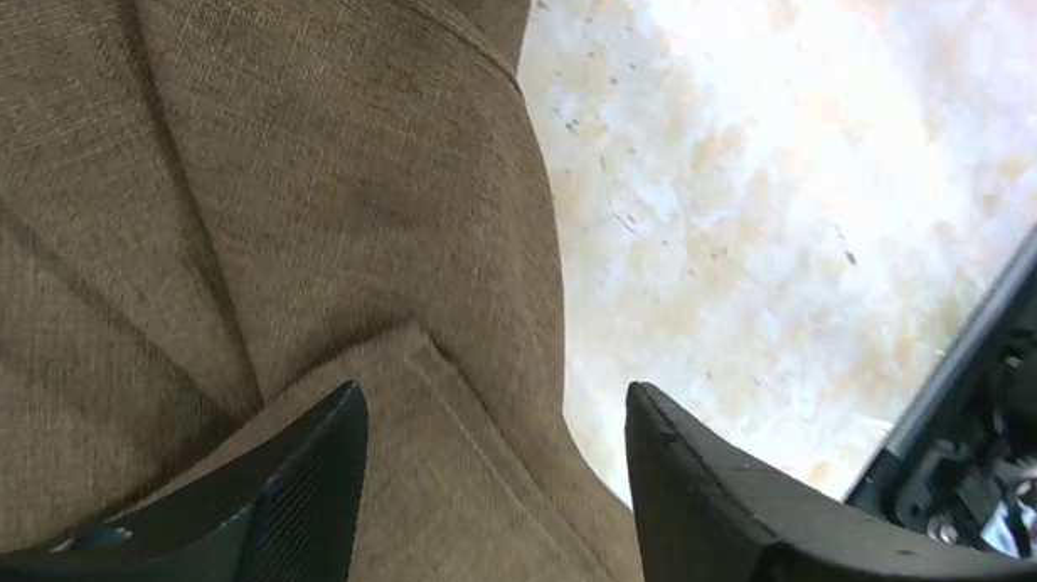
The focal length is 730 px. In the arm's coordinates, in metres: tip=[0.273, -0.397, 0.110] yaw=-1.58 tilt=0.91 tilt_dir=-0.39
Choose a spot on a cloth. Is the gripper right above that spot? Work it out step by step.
Cloth: at (160, 206)
Where the gripper would land: (402, 367)
Error right in the image ≈ -0.061 m
Error up in the image ≈ 0.044 m
Image right, in the arm's axes = (cos(yaw), sin(yaw)) = (cos(-1.58), sin(-1.58)) = (-0.009, -1.000)
Image up, in the arm's axes = (-sin(yaw), cos(yaw)) = (1.000, -0.009)
Move = error right × image right + error up × image up = -0.061 × (-0.009, -1.000) + 0.044 × (1.000, -0.009) = (0.045, 0.061) m
New position = tip + move = (0.273, -0.397) + (0.045, 0.061) = (0.318, -0.336) m
Length of the move = √(0.045² + 0.061²) = 0.076 m
Lined up (within 0.02 m)? 0.076 ≥ 0.02, so no
